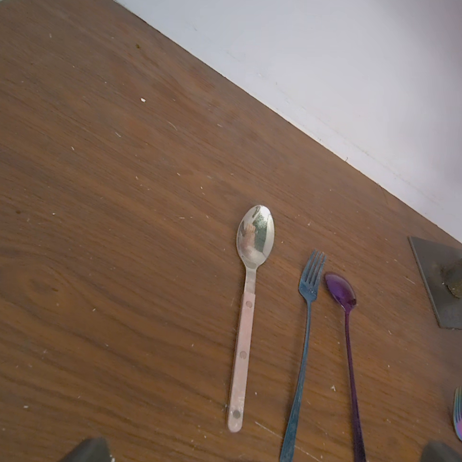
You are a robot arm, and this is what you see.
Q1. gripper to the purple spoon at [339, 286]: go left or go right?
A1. Hmm, right.

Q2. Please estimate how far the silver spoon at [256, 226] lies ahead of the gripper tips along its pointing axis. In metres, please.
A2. Approx. 0.270 metres.

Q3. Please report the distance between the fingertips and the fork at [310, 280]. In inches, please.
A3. approx 11.7 inches

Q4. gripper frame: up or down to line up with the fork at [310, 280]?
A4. The gripper should go down.

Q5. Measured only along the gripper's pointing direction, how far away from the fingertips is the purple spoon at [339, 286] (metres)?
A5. 0.276 metres.

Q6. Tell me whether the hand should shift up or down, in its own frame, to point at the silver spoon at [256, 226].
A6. You'd move down.

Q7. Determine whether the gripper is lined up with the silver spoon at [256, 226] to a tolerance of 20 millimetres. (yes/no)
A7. No.

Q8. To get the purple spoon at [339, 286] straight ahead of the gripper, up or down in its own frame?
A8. It's down.

